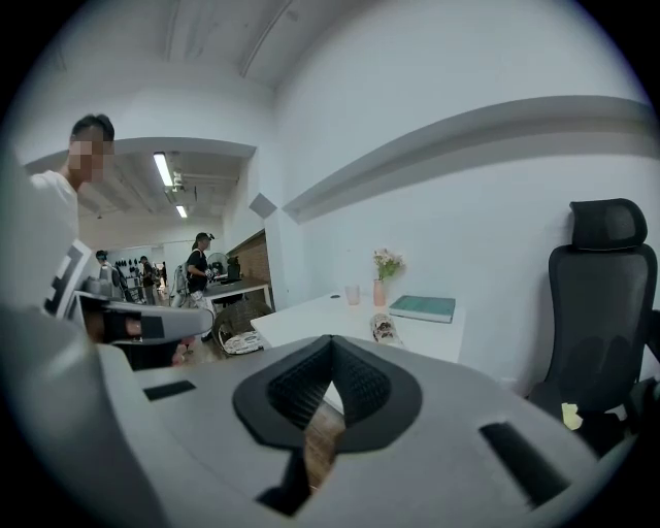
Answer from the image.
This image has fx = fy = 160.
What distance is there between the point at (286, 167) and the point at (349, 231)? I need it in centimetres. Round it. That's roughly 84cm.
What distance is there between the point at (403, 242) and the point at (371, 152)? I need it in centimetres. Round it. That's roughly 46cm.
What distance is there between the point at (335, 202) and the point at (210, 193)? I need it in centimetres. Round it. That's roughly 498cm.
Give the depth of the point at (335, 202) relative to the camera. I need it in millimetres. Roughly 1048mm from the viewpoint.
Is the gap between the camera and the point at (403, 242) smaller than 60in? Yes.
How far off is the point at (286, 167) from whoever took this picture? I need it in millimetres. Somewhere near 1216mm.
